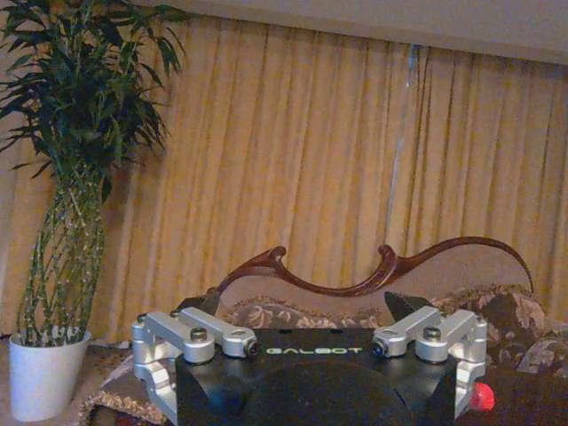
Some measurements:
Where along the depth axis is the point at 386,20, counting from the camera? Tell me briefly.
Looks like 2.1 m.
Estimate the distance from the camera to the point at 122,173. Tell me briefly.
2.3 m or so.
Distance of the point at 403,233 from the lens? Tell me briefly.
2.3 m or so.
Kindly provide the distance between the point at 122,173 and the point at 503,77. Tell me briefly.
Roughly 2.7 m.
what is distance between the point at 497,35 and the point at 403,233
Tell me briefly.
1.3 m or so.
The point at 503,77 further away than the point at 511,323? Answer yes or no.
Yes
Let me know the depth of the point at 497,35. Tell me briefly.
Maybe 2.0 m.
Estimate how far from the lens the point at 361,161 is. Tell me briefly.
The camera is 2.3 m from the point at 361,161.
